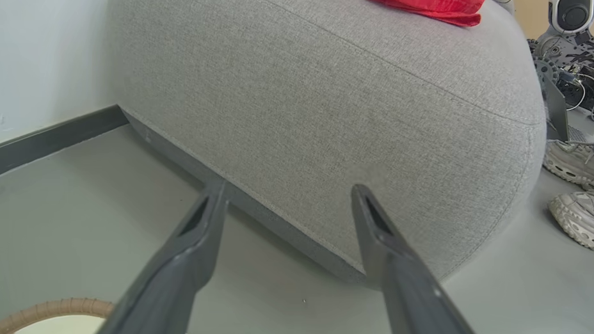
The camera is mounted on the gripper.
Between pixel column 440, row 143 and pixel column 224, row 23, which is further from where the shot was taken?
pixel column 224, row 23
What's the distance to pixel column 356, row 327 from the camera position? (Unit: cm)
42.3 centimetres
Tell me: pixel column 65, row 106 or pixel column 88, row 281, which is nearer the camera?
pixel column 88, row 281
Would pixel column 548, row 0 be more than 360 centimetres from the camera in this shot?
no
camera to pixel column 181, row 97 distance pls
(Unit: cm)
37.0 centimetres
